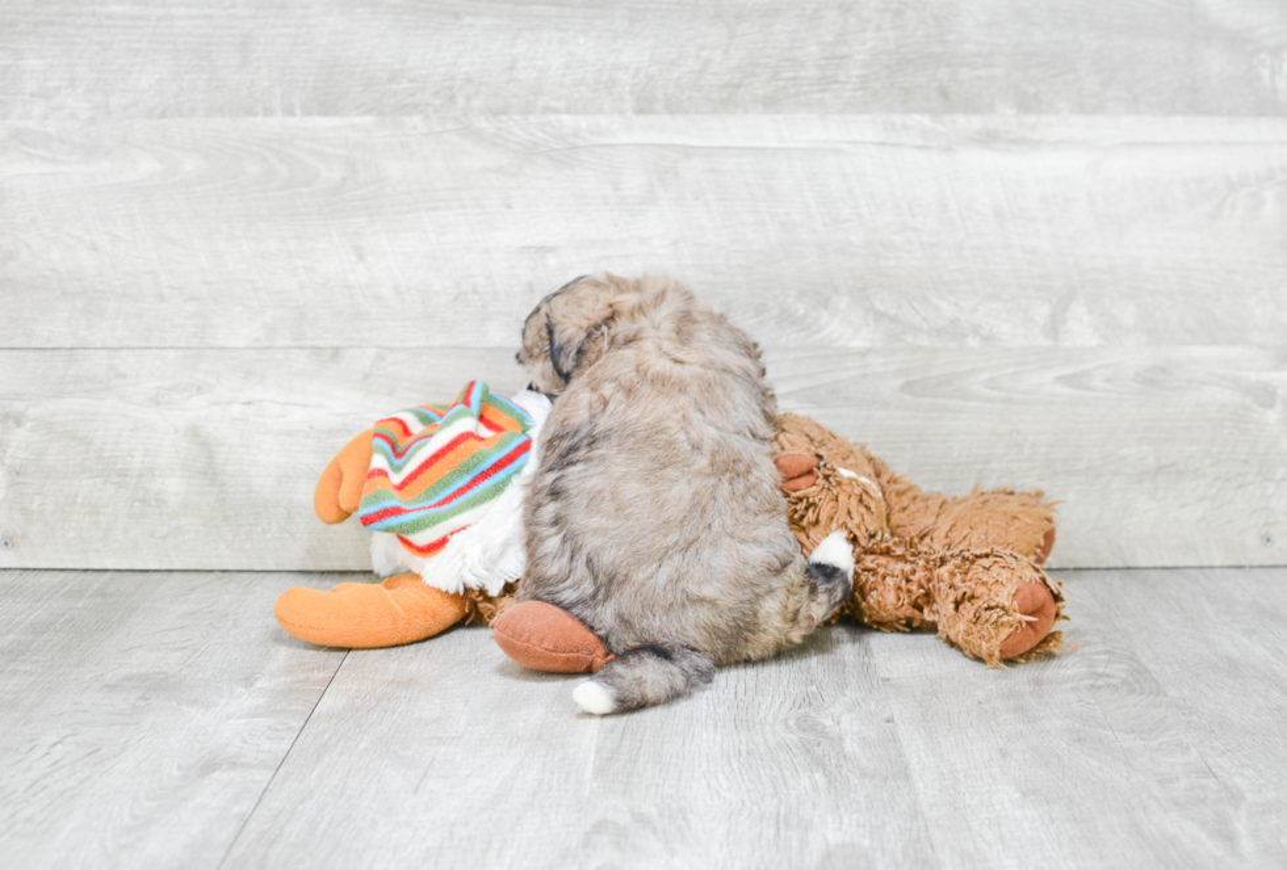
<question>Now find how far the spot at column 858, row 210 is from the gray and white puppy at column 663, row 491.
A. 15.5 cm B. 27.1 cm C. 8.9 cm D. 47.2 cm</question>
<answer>B. 27.1 cm</answer>
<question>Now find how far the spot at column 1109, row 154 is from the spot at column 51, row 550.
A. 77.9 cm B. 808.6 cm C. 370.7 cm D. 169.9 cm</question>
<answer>A. 77.9 cm</answer>
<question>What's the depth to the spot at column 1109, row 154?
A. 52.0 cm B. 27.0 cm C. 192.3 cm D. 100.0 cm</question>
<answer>D. 100.0 cm</answer>
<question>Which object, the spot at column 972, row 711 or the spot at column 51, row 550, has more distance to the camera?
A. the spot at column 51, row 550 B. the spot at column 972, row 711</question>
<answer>A. the spot at column 51, row 550</answer>
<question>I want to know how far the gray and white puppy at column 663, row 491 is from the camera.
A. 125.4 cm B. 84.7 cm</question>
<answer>B. 84.7 cm</answer>
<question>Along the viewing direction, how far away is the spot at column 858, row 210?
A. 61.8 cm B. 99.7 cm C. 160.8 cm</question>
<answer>B. 99.7 cm</answer>
